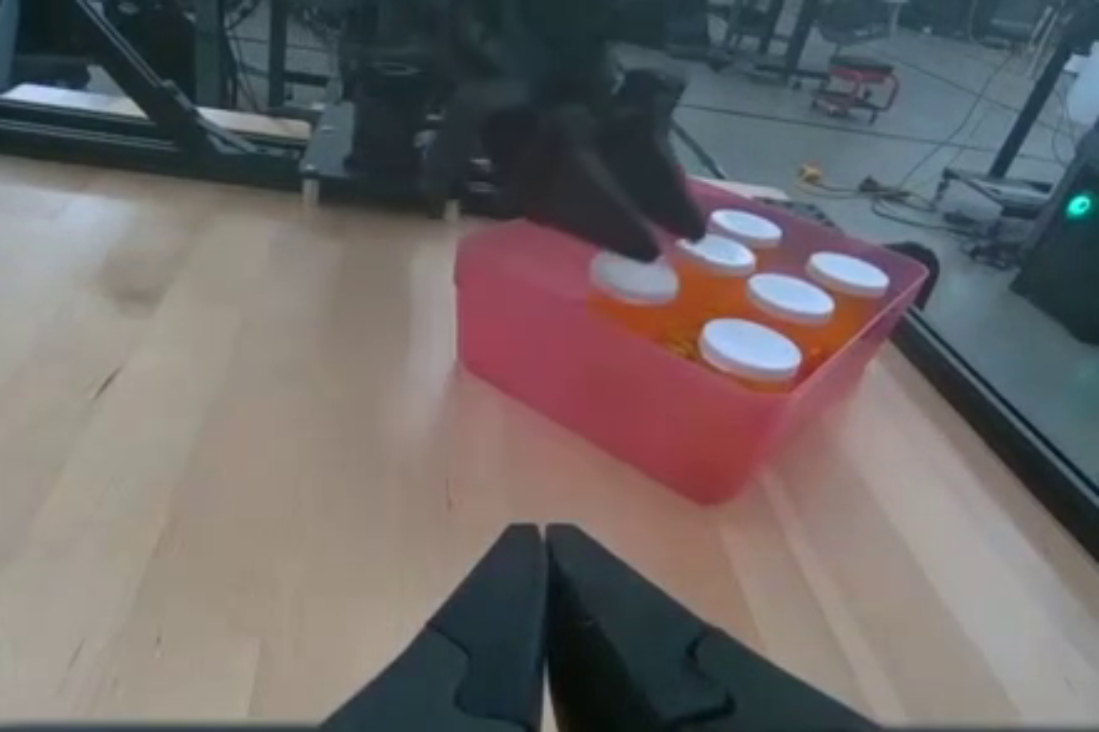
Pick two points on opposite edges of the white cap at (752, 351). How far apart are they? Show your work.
Real size ≈ 4.5 cm
Edge pixels: (700, 334), (797, 366)
Size in the image = √((797 − 700)² + (366 − 334)²) = 102 px
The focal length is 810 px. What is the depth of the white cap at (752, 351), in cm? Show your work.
Distance = focal length × real size ÷ size in the image = 810 × 4.5 ÷ 102 = 35.7 cm
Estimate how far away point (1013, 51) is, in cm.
396.6
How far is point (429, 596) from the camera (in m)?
0.31
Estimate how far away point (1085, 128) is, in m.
3.40
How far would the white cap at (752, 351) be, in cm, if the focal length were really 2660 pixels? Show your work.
Distance = focal length × real size ÷ size in the image = 2660 × 4.5 ÷ 102 = 117.4 cm
